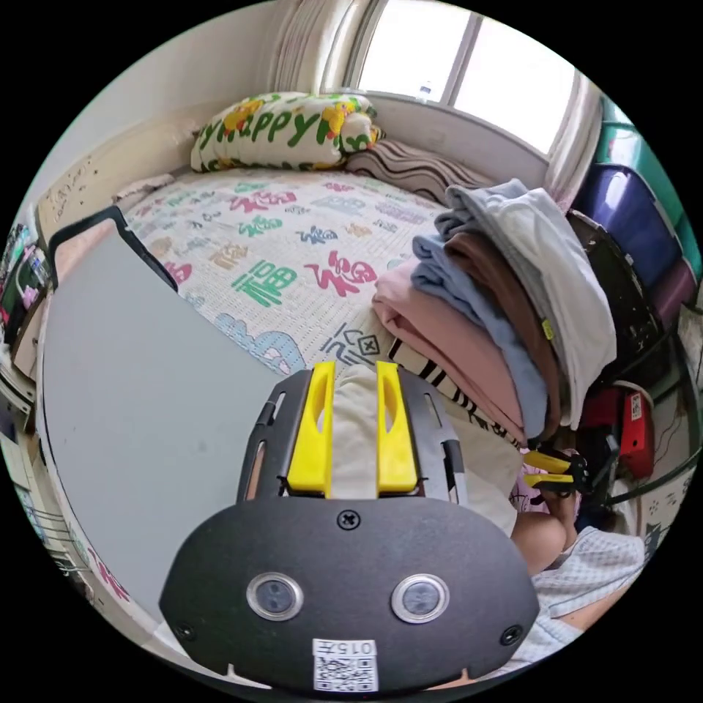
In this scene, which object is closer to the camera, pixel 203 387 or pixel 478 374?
pixel 203 387

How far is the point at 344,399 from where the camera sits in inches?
9.45

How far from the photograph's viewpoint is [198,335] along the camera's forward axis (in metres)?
0.243

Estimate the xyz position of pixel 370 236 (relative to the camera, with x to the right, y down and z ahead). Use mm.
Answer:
(43, -301, 457)

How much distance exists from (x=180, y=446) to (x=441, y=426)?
10.44 inches

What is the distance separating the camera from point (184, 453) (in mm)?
171

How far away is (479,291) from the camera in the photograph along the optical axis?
23.8cm

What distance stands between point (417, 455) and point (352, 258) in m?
0.409

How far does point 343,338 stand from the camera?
298 millimetres

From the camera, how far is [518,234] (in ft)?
0.564

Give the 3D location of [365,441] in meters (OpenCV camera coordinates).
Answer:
(0.013, 0.093, 0.219)

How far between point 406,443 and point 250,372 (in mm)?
218

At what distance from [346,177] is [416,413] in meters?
1.123

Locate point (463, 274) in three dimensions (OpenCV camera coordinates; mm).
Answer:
(145, -111, 235)

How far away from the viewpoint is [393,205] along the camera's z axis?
62.0cm

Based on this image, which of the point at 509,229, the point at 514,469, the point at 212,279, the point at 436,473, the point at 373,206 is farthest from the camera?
the point at 373,206

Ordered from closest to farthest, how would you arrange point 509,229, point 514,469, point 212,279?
point 509,229 < point 514,469 < point 212,279

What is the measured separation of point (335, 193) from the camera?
0.600m

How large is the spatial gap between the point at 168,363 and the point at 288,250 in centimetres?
31.1

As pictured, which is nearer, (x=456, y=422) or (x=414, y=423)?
(x=414, y=423)

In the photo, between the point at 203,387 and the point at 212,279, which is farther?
the point at 212,279

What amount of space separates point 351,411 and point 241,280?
0.300 metres

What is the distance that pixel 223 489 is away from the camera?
6.46 inches
